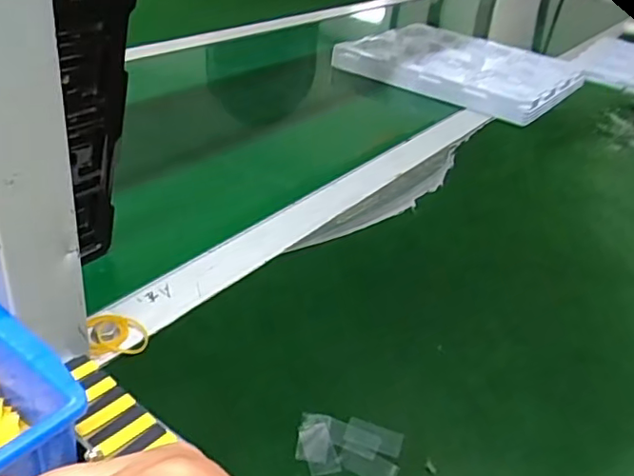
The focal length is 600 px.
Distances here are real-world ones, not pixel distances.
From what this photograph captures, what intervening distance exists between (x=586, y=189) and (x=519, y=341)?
26.9cm

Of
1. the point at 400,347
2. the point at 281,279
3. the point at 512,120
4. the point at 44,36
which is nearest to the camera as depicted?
the point at 44,36

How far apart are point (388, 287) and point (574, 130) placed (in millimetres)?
467

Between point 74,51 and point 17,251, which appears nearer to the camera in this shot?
point 17,251

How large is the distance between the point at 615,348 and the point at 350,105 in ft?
1.905

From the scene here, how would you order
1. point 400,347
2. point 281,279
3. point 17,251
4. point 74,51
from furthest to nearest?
point 281,279, point 400,347, point 74,51, point 17,251

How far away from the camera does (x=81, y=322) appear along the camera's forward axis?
1.107ft

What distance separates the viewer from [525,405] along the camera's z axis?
371 mm

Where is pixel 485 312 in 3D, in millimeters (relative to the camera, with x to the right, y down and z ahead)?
(129, 57, 460)

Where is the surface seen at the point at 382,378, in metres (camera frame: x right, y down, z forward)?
(0.042, 0.090, 0.384)

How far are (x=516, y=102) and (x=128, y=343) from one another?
593 millimetres

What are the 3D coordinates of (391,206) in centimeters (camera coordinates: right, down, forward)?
(7.0, -3.0, 56.2)

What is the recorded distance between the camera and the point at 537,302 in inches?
18.91

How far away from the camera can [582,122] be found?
814mm

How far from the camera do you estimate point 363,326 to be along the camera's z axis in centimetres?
42.6

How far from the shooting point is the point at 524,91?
2.661ft

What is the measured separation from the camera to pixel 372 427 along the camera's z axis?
34.9 cm

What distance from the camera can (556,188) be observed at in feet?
2.067

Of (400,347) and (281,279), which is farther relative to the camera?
(281,279)

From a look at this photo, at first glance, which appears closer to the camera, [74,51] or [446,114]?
[74,51]

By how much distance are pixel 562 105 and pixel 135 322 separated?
2.321 feet

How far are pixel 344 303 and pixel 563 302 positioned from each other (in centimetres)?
17.6

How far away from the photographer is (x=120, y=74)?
37.1cm
